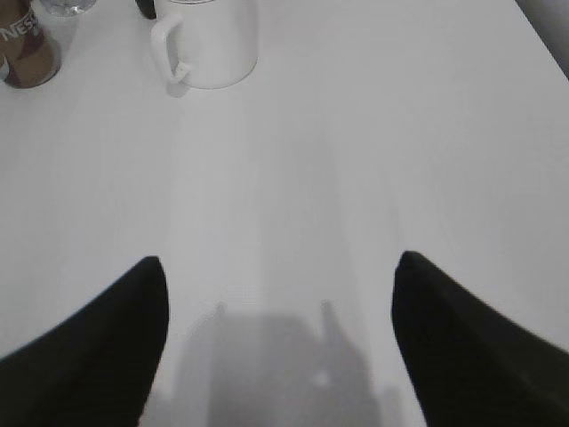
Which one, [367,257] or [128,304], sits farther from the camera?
[367,257]

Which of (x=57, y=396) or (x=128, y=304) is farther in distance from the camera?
(x=128, y=304)

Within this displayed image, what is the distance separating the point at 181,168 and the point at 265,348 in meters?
0.157

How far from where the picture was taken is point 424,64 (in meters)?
0.403

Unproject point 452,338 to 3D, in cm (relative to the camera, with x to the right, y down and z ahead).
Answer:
(3.2, 2.7, 8.5)

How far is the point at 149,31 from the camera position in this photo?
0.451 meters

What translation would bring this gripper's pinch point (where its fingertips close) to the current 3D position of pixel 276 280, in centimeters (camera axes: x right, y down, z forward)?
(-0.6, 3.0, 16.8)

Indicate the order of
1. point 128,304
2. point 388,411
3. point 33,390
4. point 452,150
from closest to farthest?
1. point 33,390
2. point 128,304
3. point 388,411
4. point 452,150

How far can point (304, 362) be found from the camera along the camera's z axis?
0.259 metres

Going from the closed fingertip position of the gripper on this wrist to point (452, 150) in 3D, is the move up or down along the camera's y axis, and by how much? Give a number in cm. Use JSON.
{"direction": "up", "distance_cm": 6.2}

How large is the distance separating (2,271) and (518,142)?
392 mm

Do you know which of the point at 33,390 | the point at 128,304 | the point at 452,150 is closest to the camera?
the point at 33,390

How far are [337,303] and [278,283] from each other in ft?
0.132

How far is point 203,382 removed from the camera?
25.5cm

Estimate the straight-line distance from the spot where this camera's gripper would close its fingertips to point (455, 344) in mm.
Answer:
50

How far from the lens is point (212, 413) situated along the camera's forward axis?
0.808 ft

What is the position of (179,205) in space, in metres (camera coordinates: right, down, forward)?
(-0.080, 0.006, 0.326)

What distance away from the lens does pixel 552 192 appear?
31.8cm

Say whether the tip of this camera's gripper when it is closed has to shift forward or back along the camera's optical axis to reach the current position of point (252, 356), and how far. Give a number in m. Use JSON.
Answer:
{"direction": "forward", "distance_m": 0.141}

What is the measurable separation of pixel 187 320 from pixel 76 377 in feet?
0.698

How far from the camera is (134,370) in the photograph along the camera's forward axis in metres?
0.098

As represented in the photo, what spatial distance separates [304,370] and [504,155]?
8.79 inches

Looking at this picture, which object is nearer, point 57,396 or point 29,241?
point 57,396

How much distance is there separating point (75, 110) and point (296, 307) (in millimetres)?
267

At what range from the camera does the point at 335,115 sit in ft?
1.222

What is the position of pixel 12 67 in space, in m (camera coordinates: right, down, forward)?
(-0.236, -0.113, 0.380)

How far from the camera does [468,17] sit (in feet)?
1.442
